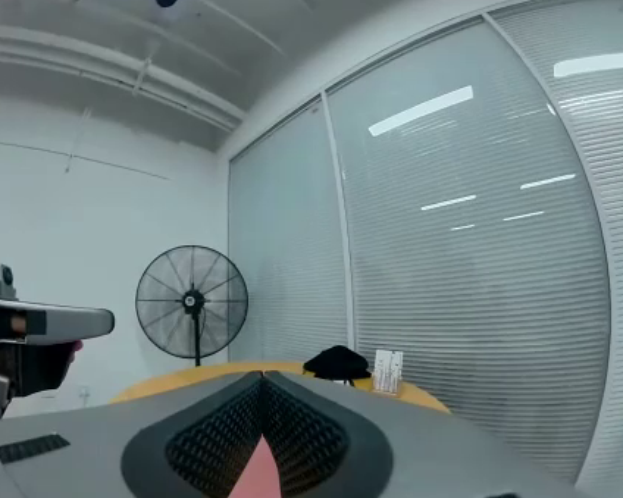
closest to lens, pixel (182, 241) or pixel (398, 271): pixel (398, 271)
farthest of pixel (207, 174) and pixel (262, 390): pixel (207, 174)
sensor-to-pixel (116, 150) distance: 129 cm
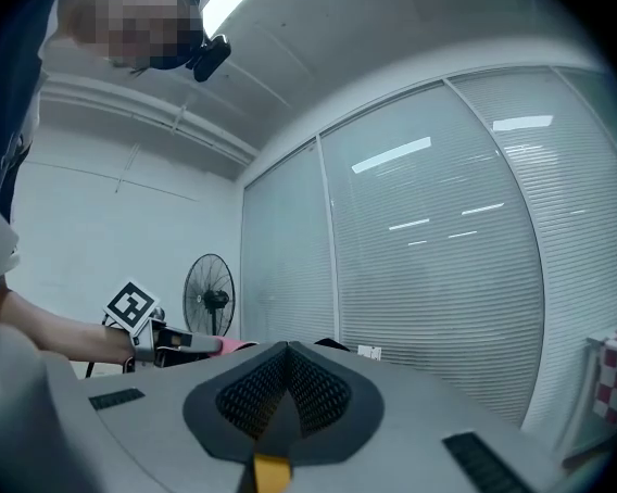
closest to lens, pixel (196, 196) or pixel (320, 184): pixel (320, 184)
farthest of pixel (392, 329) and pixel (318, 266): pixel (318, 266)
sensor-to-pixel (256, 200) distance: 163 cm
